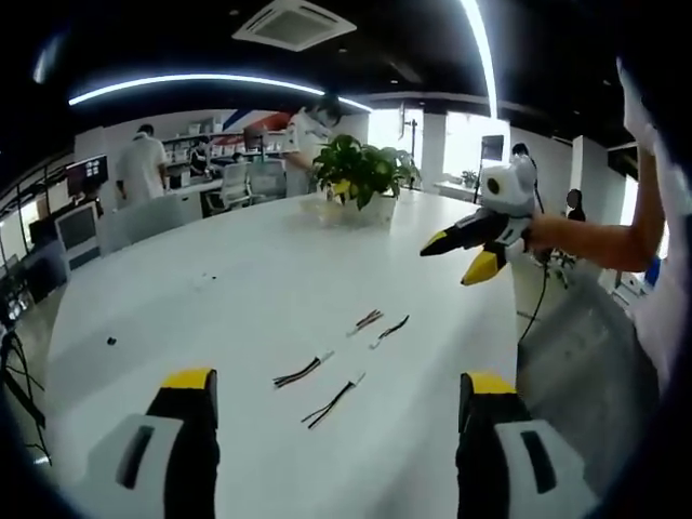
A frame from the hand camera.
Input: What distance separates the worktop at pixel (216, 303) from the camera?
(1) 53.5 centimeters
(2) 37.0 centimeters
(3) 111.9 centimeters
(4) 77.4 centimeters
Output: (2)
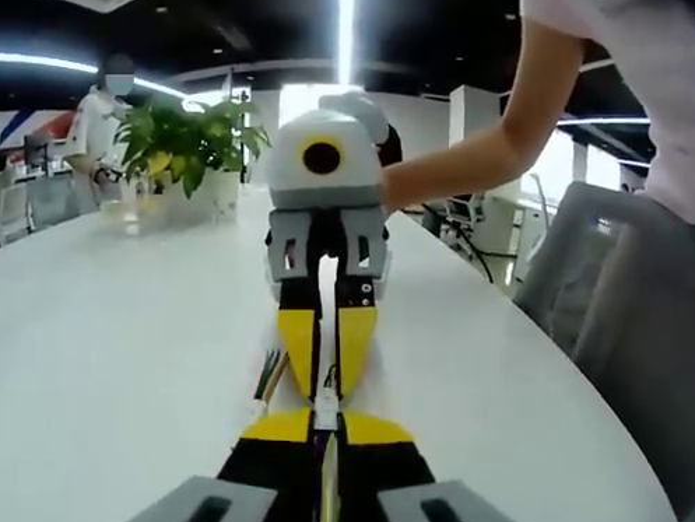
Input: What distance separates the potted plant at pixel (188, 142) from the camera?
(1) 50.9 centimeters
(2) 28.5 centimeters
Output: (1)
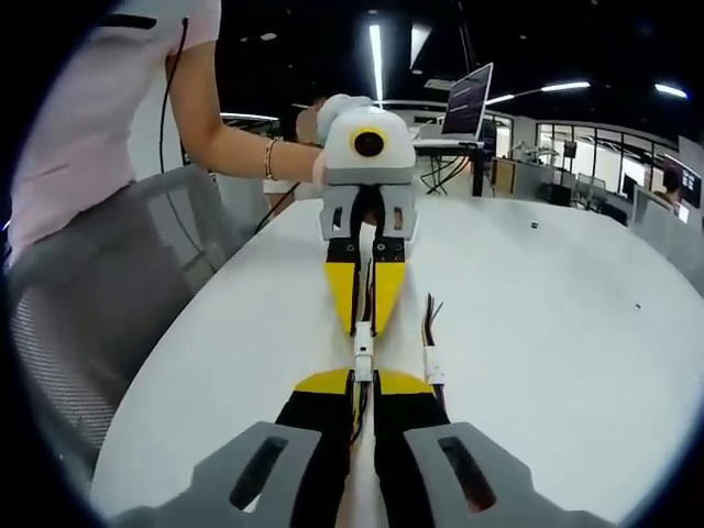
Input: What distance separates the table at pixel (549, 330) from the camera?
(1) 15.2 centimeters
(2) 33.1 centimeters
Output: (1)
